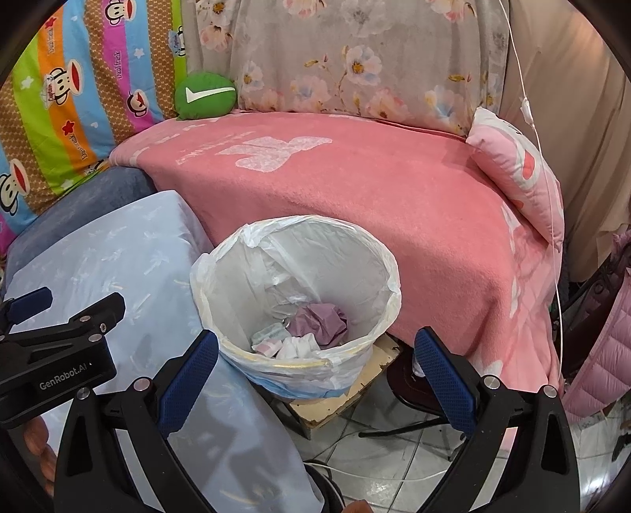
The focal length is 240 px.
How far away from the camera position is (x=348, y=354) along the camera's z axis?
216mm

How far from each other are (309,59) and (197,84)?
64.5 centimetres

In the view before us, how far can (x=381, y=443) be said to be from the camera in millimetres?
717

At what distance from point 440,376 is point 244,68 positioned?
1369 millimetres

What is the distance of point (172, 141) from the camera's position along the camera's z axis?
701 millimetres

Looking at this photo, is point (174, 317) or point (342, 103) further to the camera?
point (342, 103)

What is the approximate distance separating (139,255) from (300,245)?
28.2cm

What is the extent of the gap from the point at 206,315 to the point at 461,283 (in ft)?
1.109

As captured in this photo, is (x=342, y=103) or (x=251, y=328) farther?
(x=342, y=103)

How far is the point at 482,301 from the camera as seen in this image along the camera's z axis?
303 millimetres

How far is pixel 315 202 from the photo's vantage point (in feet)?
1.275

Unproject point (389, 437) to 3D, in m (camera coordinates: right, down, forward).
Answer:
(0.275, 0.658, 0.733)

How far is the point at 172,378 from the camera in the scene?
7.1cm

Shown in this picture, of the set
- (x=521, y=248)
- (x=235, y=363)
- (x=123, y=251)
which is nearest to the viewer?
(x=235, y=363)

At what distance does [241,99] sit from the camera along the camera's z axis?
1.050 meters

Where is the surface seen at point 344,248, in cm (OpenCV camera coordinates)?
(4.3, -2.7, 38.3)

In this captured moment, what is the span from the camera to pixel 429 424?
53.5cm

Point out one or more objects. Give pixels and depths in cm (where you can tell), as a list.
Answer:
- pink blanket [394, 190]: 40.9 cm
- tiled floor [394, 453]: 68.0 cm
- crumpled purple paper [322, 322]: 42.2 cm
- bin [388, 276]: 29.7 cm
- wooden board [355, 390]
- green cushion [205, 94]: 95.8 cm
